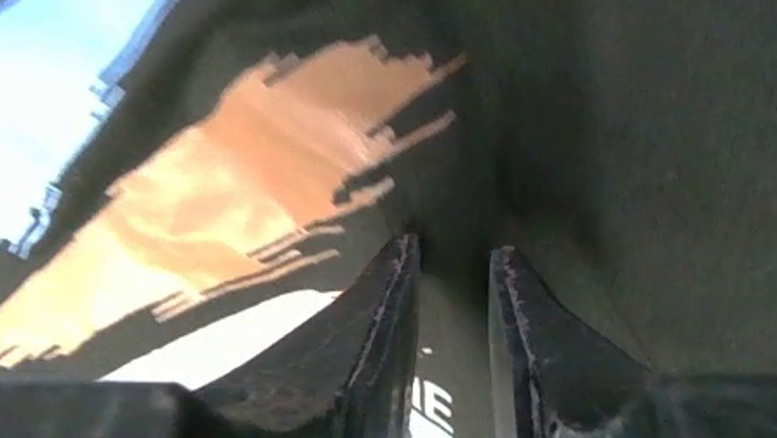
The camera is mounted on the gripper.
The forward offset of the fabric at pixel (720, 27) from the gripper's fingertips along the gripper's pointing direction is 1.4 cm.
The left/right displacement of the fabric relative to the tool tip is 4.4 cm to the right.
